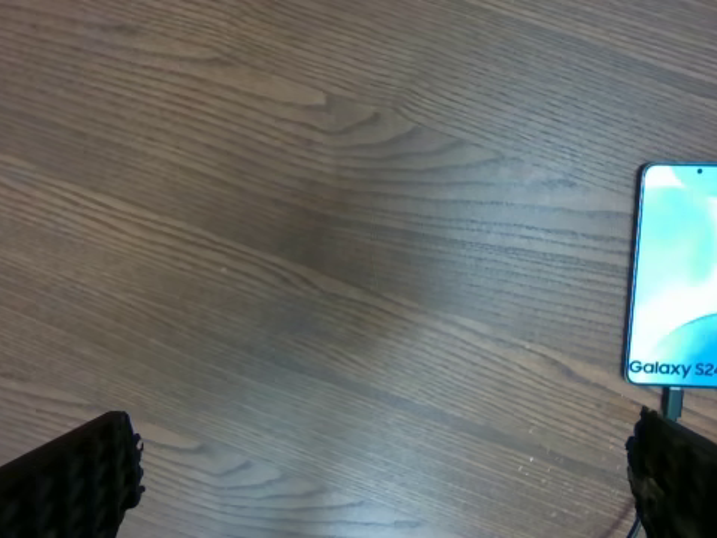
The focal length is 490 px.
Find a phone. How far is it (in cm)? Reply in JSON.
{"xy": [696, 196], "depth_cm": 32.9}
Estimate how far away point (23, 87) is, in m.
0.358
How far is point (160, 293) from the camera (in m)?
0.370
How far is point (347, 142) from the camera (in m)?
0.348
